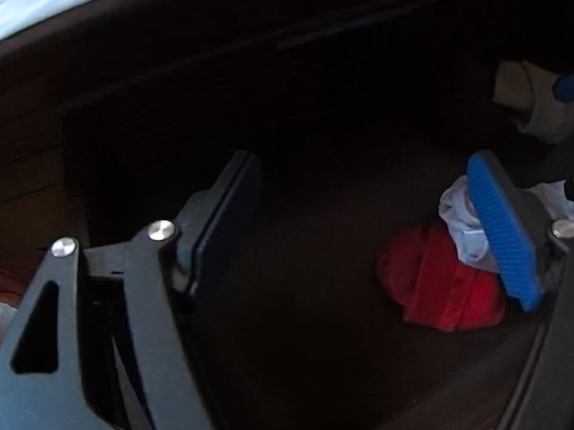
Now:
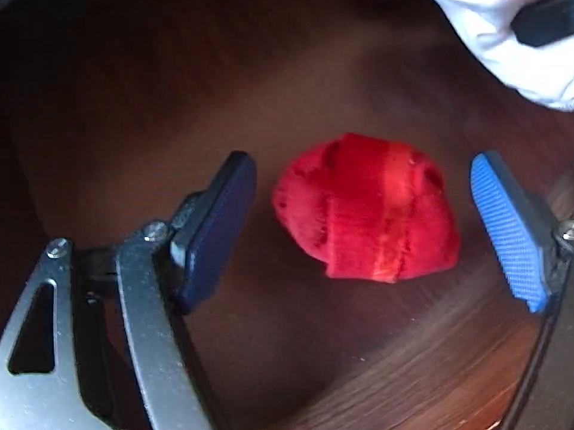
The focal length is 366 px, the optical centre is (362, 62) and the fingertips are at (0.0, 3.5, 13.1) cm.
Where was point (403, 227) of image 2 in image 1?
[467, 286]
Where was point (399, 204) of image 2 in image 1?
[467, 266]
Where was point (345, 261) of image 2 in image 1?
[422, 308]
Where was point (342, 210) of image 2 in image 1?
[428, 267]
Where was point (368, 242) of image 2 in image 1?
[441, 294]
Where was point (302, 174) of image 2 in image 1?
[402, 243]
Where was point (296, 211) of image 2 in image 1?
[395, 266]
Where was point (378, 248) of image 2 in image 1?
[447, 299]
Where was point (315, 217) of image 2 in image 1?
[408, 270]
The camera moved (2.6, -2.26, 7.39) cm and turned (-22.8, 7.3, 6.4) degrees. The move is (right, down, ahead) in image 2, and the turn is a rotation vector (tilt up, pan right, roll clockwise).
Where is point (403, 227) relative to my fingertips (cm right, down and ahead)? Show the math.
In image 1: (467, 286)
Lens distortion: too large to triangulate
Depth by eye ~ 12.9 cm
Right of the camera ~ 1.6 cm
Down from the camera ~ 6.3 cm
Offset = (right, down, depth) - fingertips = (1.6, 6.3, 12.9) - (0.0, 3.5, 13.1) = (1.6, 2.8, -0.2) cm
Between the fingers? no
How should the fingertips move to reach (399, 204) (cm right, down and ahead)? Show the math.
In image 1: (467, 266)
Lens distortion: too large to triangulate
Depth by eye ~ 13.0 cm
Right of the camera ~ 1.4 cm
Down from the camera ~ 5.3 cm
Offset = (right, down, depth) - fingertips = (1.4, 5.3, 13.0) - (0.0, 3.5, 13.1) = (1.4, 1.8, -0.1) cm
Between the fingers? maybe
